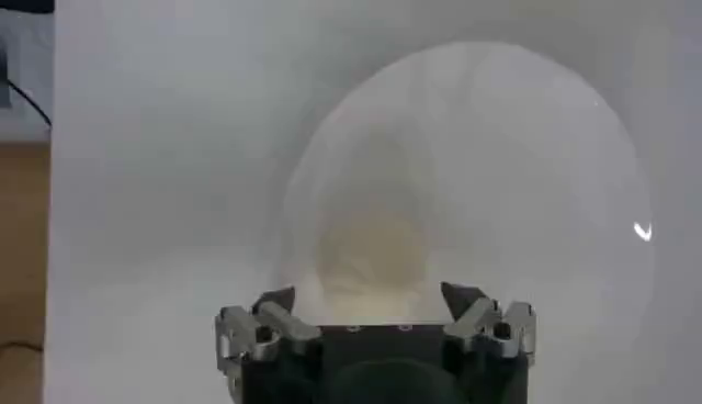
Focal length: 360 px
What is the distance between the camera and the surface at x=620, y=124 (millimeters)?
about 273 millimeters
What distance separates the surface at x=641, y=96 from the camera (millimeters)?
about 312 millimeters
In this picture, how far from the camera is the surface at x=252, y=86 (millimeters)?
about 238 millimeters
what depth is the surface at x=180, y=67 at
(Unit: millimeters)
about 227 millimeters
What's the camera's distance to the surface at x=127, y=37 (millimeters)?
about 220 millimeters
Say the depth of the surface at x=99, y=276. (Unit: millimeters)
about 224 millimeters
